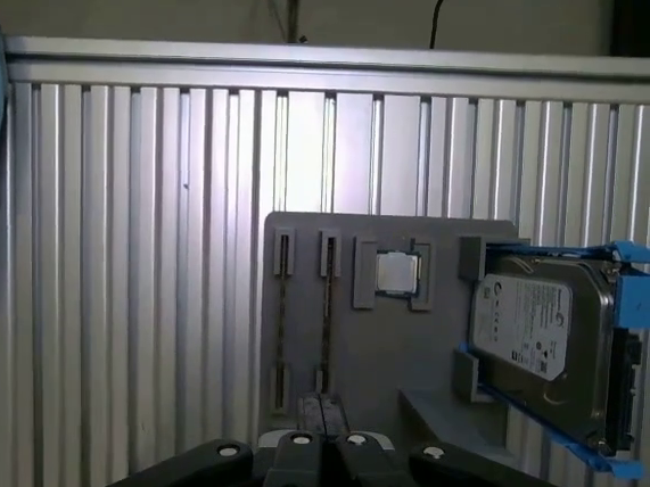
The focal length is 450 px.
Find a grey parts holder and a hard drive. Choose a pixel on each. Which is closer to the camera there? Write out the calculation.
Grey parts holder: pixel (350, 338), depth ≈ 36.9 cm
Hard drive: pixel (552, 349), depth ≈ 26.4 cm
Depths: 26.4 < 36.9
Closer: hard drive
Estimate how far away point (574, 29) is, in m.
1.112
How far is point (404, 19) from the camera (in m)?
1.055
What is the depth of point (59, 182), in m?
0.364
